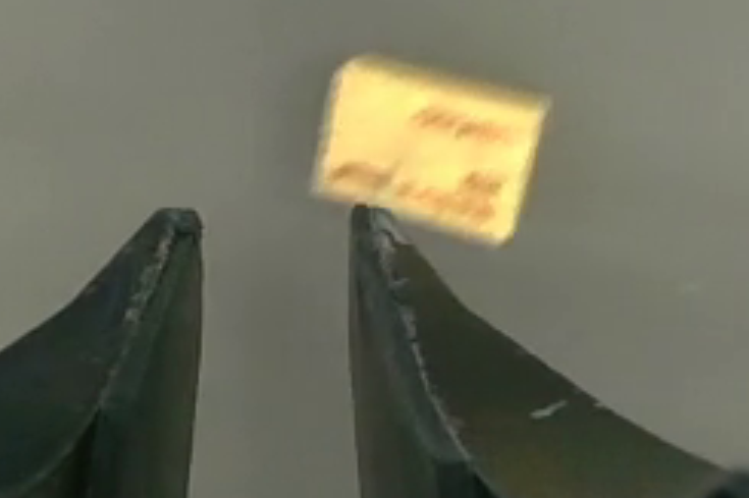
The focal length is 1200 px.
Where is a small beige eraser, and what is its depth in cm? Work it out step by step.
Pixel: (417, 145)
Opposite edges: (329, 118), (530, 173)
Span in pixels = √((530 − 329)² + (173 − 118)²) = 208 px
Physical span ≈ 3.3 cm
Depth = focal length × physical span ÷ span in pixels = 1200 × 3.3 ÷ 208 = 19.0 cm
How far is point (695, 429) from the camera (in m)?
0.196
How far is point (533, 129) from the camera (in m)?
0.183
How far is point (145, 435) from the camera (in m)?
0.100
